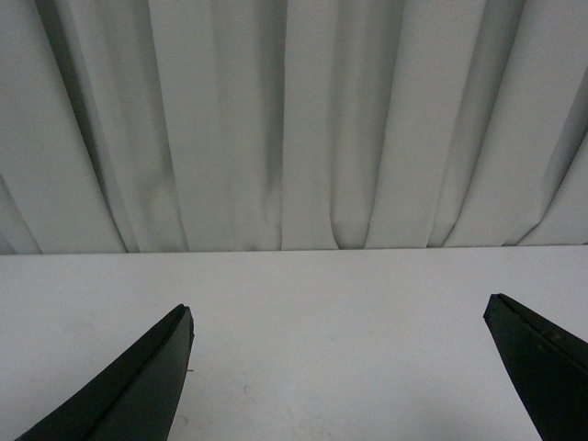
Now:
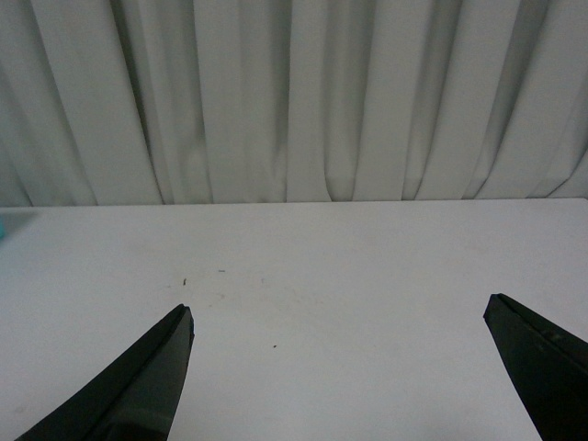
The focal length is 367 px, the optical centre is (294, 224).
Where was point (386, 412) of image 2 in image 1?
[383, 411]
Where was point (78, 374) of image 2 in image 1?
[75, 374]
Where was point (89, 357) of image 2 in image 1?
[86, 358]
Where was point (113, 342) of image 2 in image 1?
[110, 342]
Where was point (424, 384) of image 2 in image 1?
[421, 383]
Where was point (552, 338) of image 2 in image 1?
on the gripper
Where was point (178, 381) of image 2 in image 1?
on the gripper
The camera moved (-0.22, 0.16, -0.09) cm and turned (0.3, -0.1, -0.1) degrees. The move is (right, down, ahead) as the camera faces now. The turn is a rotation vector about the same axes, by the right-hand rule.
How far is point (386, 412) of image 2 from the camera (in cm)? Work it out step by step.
Same point in image 1: (383, 411)
Lens distortion: small
With the camera's turn undone = (383, 411) rotated by (-0.3, 0.1, 0.1) degrees = (384, 414)
Parallax in x = 384 - 386 = -2 px, too small to triangulate
Depth by eye ~ 34.7 cm
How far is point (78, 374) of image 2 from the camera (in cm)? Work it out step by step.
Same point in image 1: (75, 374)
Lens distortion: small
With the camera's turn undone = (75, 374) rotated by (-0.3, 0.1, 0.1) degrees = (75, 376)
Parallax in x = 75 - 78 = -3 px, too small to triangulate
Depth by eye ~ 38.9 cm
